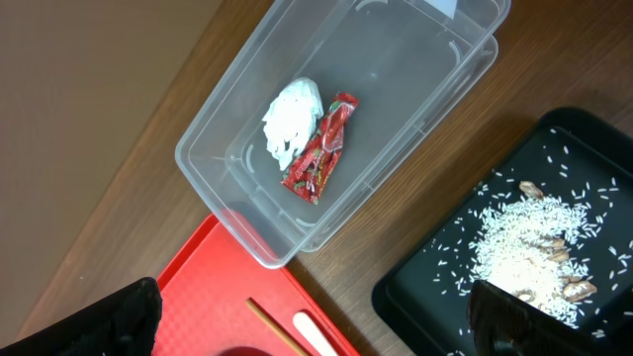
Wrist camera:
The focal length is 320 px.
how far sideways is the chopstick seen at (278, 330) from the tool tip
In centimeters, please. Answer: Looks like 4.7 centimeters left.
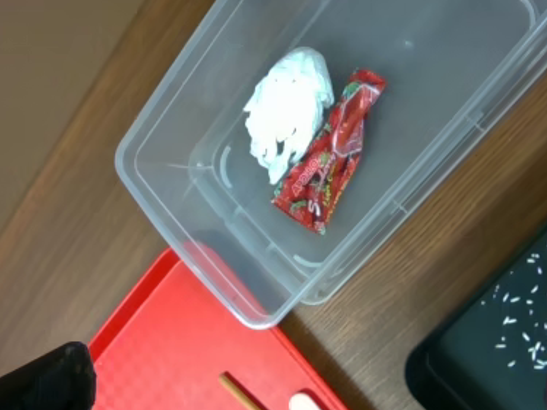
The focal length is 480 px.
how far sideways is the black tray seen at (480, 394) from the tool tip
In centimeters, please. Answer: Looks like 12.0 centimeters right.
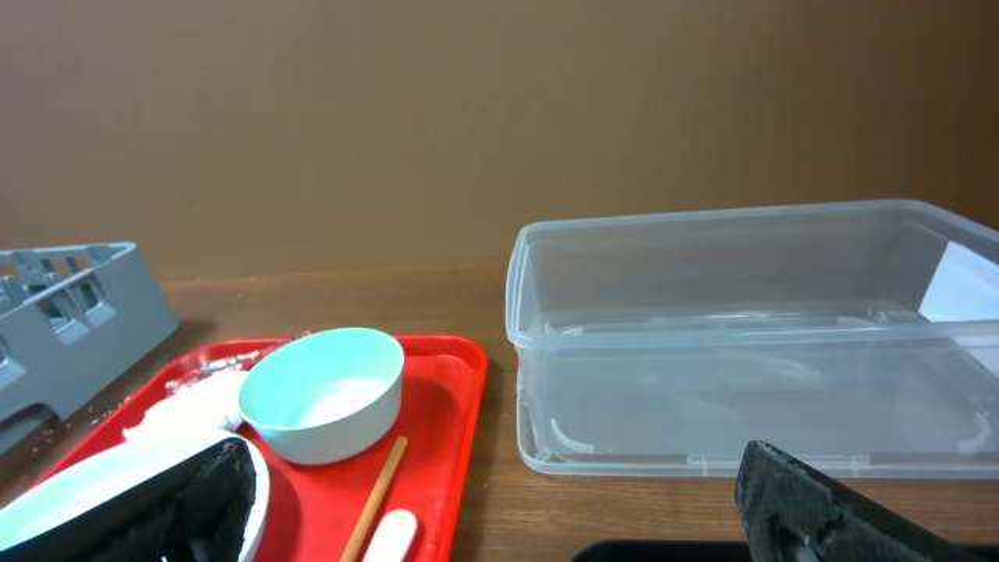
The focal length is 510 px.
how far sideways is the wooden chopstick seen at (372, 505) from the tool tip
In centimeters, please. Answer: Looks like 7.5 centimeters left.
